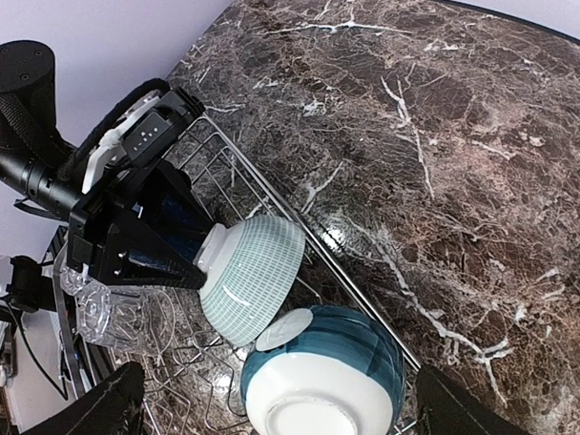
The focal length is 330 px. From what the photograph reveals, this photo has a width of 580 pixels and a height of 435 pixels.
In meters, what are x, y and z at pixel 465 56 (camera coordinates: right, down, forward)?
(0.208, -0.189, 0.317)

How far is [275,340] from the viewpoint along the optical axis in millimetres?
188

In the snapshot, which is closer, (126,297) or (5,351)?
(126,297)

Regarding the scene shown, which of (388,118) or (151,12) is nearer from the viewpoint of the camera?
(388,118)

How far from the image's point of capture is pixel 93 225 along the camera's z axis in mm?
187

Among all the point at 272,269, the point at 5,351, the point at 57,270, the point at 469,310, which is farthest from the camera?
the point at 5,351

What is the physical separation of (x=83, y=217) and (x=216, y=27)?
1.933ft

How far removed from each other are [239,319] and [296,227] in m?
0.08

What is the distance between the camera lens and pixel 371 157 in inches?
13.09

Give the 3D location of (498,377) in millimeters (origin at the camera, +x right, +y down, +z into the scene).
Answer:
(171, 129, 208)

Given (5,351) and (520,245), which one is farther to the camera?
(5,351)

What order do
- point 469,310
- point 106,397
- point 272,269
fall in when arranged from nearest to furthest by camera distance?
1. point 106,397
2. point 272,269
3. point 469,310

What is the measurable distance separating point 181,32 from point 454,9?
0.54 metres

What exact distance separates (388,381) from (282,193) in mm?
244

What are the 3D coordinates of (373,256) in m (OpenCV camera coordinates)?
(0.078, 0.036, 0.296)

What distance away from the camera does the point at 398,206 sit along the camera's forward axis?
0.988 feet

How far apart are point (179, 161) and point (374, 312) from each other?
14.24 inches

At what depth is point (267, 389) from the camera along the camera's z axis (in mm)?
171

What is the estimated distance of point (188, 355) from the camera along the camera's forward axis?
0.35 m

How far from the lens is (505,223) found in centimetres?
24.7

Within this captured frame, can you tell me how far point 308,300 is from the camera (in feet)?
1.02

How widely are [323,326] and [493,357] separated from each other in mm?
158

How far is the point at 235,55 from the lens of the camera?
52.0cm
